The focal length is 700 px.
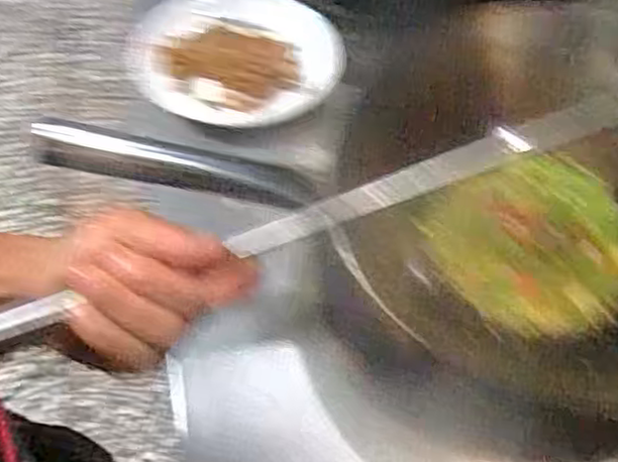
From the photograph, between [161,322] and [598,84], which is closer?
[161,322]

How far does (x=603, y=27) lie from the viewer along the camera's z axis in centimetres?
58.0

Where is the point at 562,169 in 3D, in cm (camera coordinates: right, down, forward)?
(23.3, -5.6, 62.7)

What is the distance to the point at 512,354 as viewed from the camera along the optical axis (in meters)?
0.535

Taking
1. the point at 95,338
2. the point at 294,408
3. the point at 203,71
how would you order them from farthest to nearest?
the point at 203,71
the point at 294,408
the point at 95,338

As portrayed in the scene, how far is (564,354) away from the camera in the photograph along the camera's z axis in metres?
0.535

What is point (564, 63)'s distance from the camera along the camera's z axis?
0.609 meters

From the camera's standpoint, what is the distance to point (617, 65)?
0.593 m

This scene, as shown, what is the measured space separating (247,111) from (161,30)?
13.2 centimetres

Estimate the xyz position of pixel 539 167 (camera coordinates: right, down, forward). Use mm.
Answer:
(212, -58, 630)

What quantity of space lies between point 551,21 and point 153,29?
1.272 feet

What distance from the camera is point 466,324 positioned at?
0.545 meters

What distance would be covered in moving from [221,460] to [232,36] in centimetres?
42.1

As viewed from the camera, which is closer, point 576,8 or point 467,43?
point 576,8

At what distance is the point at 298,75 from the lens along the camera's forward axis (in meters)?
0.705

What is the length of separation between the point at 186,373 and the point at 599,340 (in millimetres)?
325

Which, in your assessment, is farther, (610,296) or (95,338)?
(610,296)

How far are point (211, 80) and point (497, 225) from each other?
1.032 ft

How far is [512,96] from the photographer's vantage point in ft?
2.102

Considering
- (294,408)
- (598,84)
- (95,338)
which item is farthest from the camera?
(598,84)

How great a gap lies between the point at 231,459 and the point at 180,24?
17.07 inches

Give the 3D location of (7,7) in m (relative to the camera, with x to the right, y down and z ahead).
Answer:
(-0.730, -0.544, 1.740)

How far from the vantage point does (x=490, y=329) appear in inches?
21.51
